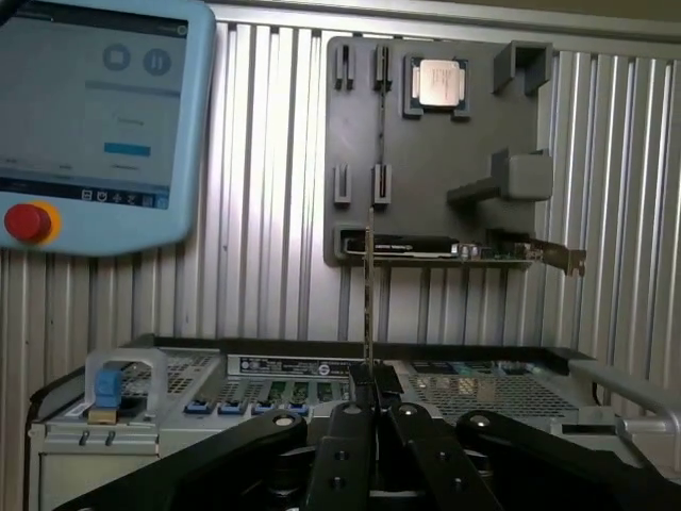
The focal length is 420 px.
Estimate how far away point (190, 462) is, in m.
0.084
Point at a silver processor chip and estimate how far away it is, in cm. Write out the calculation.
Position in the image: (438, 80)
Endpoints: (412, 83), (464, 83)
Size in pixels = 464 - 412 = 52 px
Actual size ≈ 5.0 cm
Depth = focal length · actual size / size in pixels = 420 · 5.0 / 52 = 40.4 cm
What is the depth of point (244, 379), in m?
0.379
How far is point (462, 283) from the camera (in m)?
0.417
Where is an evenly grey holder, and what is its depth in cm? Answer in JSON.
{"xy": [460, 172], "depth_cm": 40.4}
